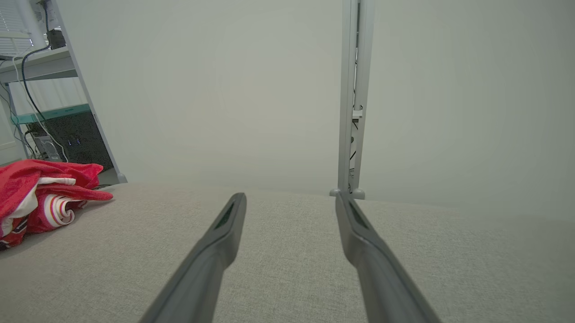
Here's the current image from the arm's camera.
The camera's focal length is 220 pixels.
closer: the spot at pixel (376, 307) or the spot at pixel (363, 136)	The spot at pixel (376, 307).
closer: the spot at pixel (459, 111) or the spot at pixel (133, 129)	The spot at pixel (459, 111).
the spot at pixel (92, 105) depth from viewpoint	85.3 cm.
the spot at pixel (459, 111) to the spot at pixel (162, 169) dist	101.5 cm.
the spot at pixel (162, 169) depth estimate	89.9 cm.
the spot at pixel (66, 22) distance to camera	73.2 cm.
